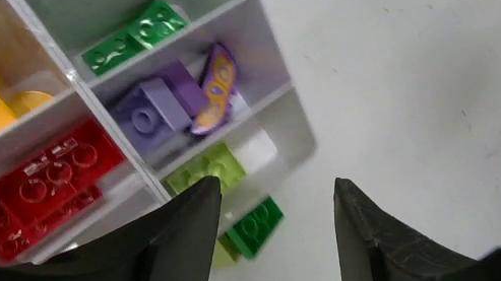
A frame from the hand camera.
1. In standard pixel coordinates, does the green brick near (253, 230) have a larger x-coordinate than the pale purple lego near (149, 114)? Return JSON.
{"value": "yes"}
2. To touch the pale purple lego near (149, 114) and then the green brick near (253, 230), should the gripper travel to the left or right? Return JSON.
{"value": "right"}
